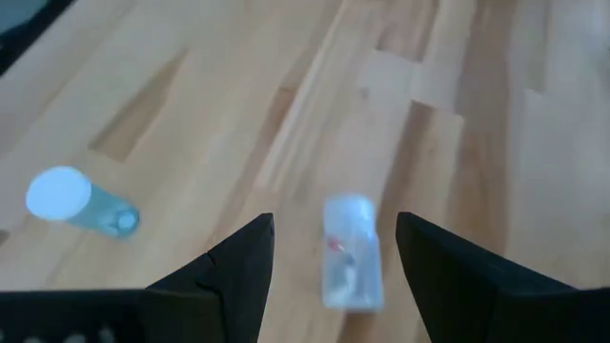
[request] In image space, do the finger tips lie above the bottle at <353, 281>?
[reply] yes
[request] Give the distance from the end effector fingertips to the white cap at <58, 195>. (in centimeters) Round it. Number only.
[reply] 14
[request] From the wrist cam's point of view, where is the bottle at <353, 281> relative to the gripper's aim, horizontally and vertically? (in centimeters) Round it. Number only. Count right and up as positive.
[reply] [1, -7]
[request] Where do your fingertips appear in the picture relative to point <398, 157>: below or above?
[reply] below
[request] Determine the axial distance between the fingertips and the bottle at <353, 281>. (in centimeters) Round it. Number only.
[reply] 5
